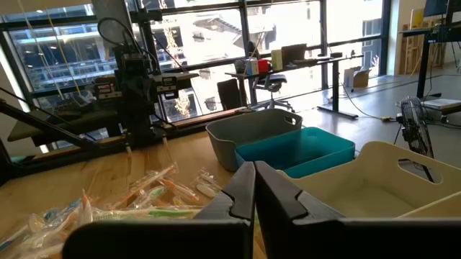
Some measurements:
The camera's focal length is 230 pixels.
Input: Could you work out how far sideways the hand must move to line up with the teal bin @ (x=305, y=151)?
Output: Right 13.6 cm
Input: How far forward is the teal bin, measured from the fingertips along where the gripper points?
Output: 35.1 cm
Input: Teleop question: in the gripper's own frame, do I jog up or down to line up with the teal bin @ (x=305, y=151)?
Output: Down
